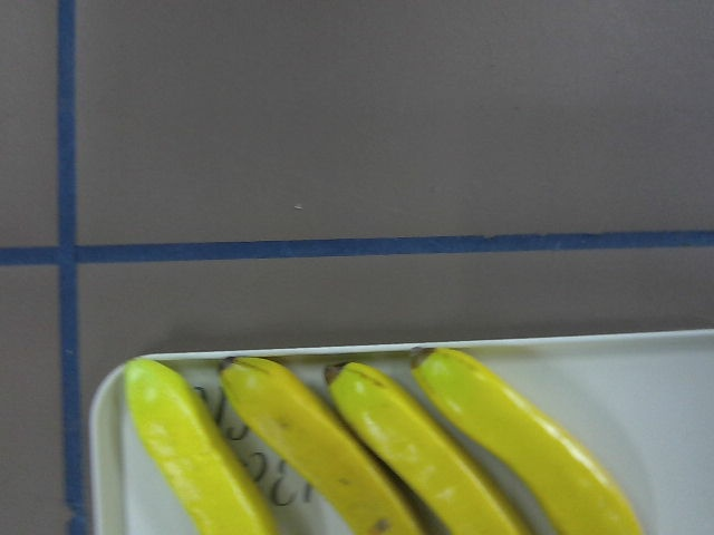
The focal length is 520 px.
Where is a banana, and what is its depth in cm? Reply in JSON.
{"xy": [584, 502], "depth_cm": 25.6}
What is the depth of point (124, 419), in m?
0.277
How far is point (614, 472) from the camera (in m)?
0.286
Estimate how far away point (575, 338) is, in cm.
29.2
